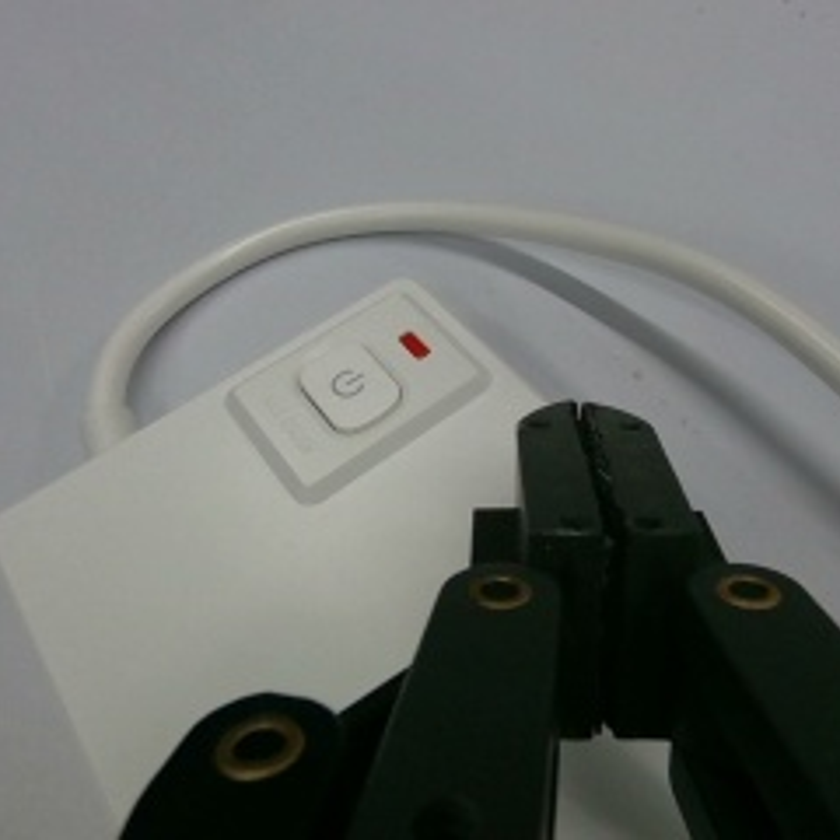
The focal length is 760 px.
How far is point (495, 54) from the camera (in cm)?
23.1
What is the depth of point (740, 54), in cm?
22.6
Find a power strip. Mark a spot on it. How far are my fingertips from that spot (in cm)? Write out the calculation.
Where the fingertips would meet: at (570, 464), depth: about 11.2 cm
Power strip: at (229, 561), depth: about 11.4 cm
Forward = object depth - fingertip depth = 11.4 - 11.2 = 0.2 cm
Right of the fingertips: about -5.1 cm
Down from the fingertips: about 1.5 cm
Straight-line distance = sqrt(forward^2 + right^2 + down^2) = sqrt(0.2^2 + (-5.1)^2 + 1.5^2) = 5.3 cm
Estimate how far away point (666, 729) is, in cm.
7.8
